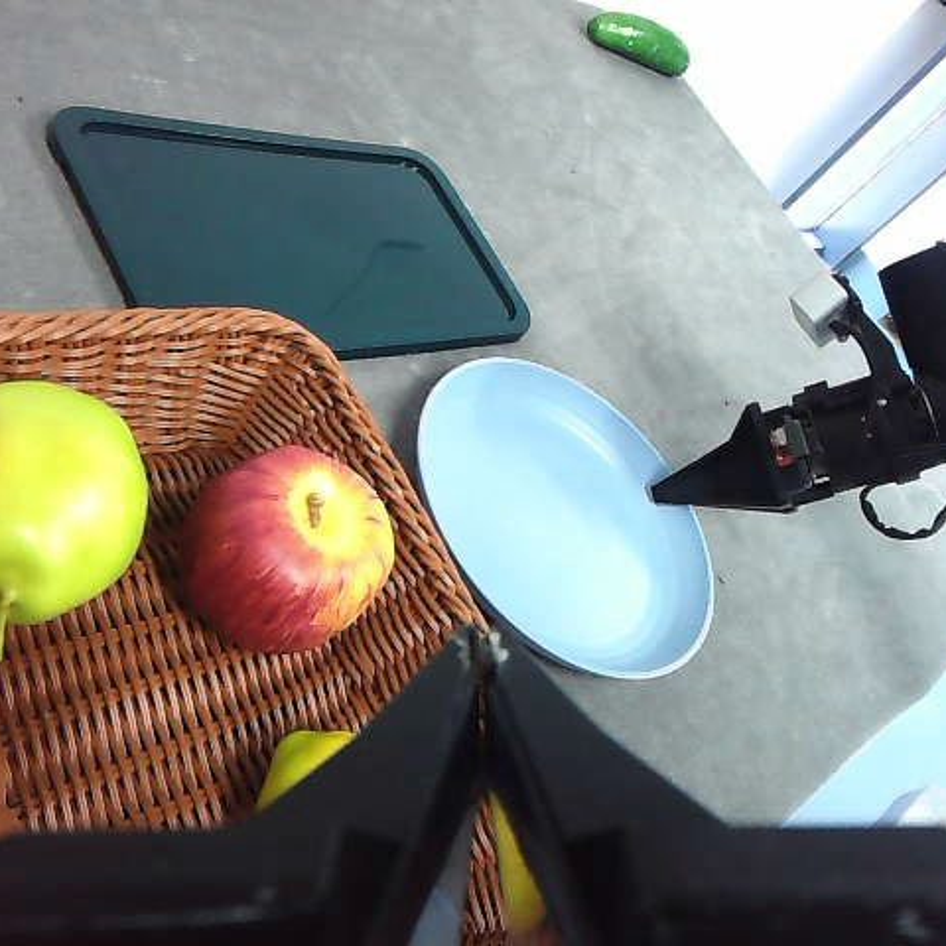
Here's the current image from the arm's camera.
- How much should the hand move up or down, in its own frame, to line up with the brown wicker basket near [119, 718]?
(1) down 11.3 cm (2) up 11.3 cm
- (1)
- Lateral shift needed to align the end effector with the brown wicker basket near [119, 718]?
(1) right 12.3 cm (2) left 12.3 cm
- (2)
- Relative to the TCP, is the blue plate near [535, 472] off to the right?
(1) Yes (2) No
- (1)
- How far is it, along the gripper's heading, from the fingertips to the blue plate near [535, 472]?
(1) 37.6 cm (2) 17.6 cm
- (1)
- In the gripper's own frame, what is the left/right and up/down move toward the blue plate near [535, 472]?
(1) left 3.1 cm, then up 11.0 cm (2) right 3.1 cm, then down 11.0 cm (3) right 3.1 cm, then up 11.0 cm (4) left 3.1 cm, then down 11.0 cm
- (2)
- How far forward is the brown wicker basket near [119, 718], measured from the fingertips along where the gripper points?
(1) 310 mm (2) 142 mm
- (2)
